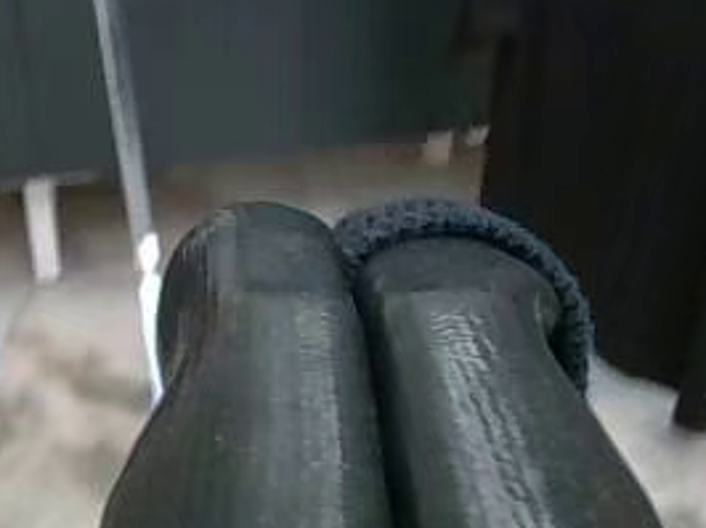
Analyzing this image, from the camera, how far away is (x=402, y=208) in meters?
0.103

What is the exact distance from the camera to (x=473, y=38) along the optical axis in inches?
49.68

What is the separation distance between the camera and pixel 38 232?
1.583m

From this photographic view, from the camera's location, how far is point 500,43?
1268 mm

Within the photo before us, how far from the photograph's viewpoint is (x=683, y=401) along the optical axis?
128.7cm

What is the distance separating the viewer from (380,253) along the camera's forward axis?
97mm

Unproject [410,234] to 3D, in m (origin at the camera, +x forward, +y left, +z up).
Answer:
(0.099, -0.005, 0.003)

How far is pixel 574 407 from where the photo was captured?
0.078 m

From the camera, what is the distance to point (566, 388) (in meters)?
0.080

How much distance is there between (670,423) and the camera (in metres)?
1.384
